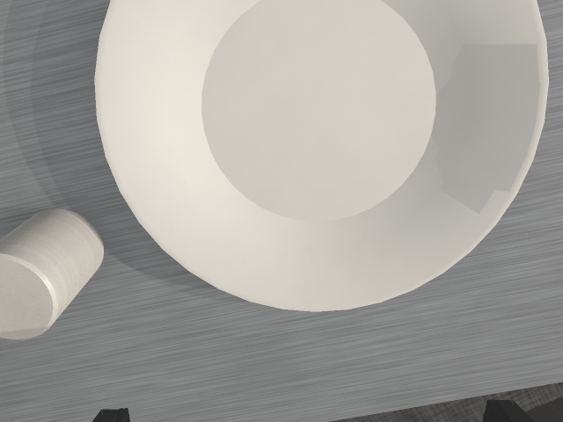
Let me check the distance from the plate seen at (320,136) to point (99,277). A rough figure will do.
Around 14 centimetres
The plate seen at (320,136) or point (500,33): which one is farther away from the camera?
The plate seen at (320,136)
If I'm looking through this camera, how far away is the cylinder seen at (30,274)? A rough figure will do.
Around 19 centimetres
